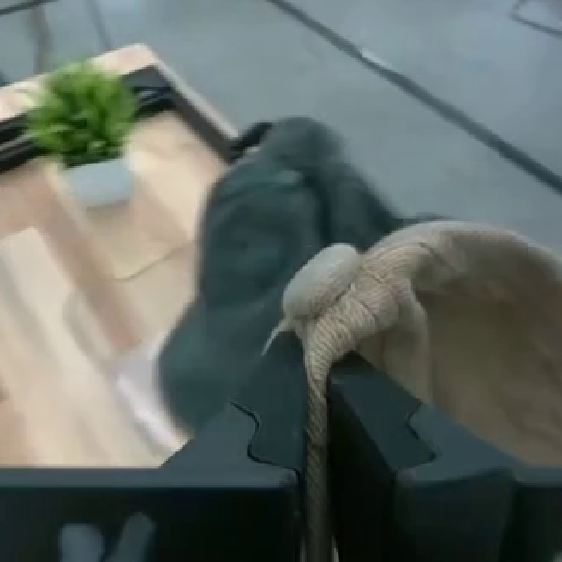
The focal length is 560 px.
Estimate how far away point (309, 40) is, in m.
2.506
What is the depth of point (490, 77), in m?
2.290
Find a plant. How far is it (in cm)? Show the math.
Pixel: (83, 113)
Endpoints: (62, 163), (99, 70)
Span in the image = √((99 - 62)² + (163 - 70)²) = 100 px
True span ≈ 9.7 cm
Depth = focal length · true span / span in the image = 560 · 9.7 / 100 = 54.3 cm
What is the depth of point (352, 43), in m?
2.477
